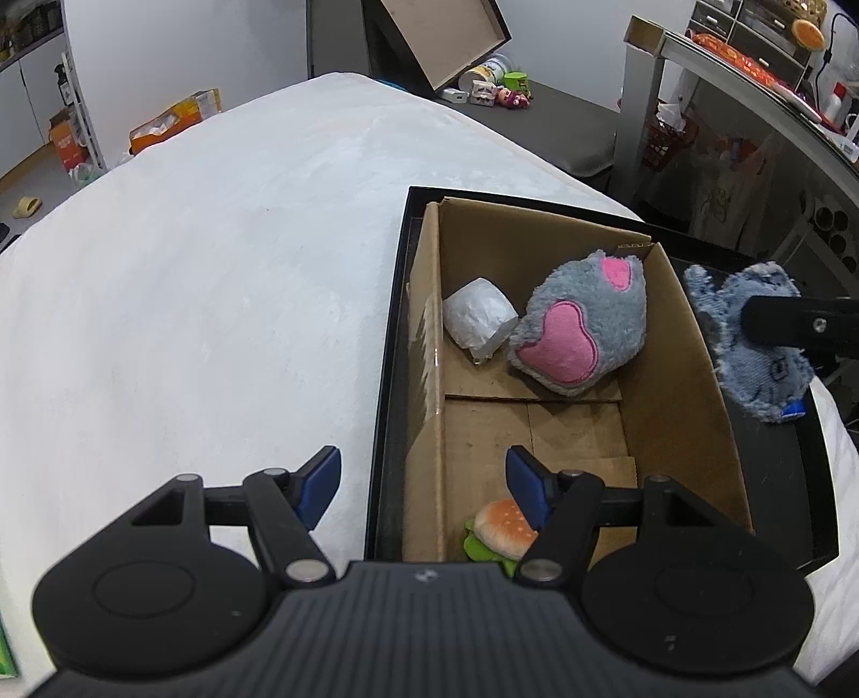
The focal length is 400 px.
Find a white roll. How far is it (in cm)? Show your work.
Pixel: (478, 313)
Endpoints: (454, 292), (503, 342)
Size in the image = √((503 - 454)² + (342 - 292)²) = 70 px
Physical size ≈ 4.4 cm
Distance from the camera = focal length × physical size / size in the image = 400 × 4.4 / 70 = 25.1 cm
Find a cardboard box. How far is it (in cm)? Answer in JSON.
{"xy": [657, 417], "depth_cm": 21.6}
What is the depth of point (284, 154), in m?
0.413
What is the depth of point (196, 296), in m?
0.291
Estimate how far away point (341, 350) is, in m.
0.273
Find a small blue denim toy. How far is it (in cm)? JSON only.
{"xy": [765, 379], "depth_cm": 10.8}
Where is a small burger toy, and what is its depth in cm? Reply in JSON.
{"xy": [502, 536], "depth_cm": 17.1}
